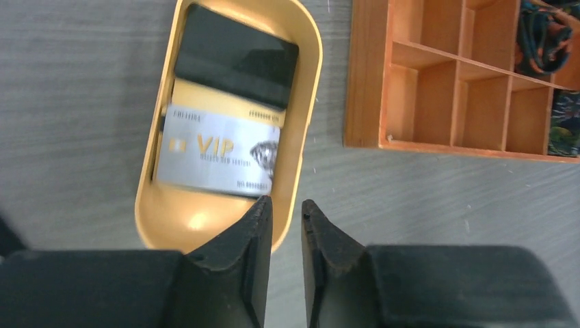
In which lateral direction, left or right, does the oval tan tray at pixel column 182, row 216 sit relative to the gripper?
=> left
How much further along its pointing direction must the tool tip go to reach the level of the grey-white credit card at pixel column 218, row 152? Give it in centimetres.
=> about 6.4 cm
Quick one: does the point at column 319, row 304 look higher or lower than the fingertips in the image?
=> lower
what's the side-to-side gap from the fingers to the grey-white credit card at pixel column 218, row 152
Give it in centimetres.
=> left 5.0 cm
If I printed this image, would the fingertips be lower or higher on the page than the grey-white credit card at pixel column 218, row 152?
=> lower
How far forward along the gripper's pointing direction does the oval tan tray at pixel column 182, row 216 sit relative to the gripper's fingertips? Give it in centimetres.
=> about 2.7 cm
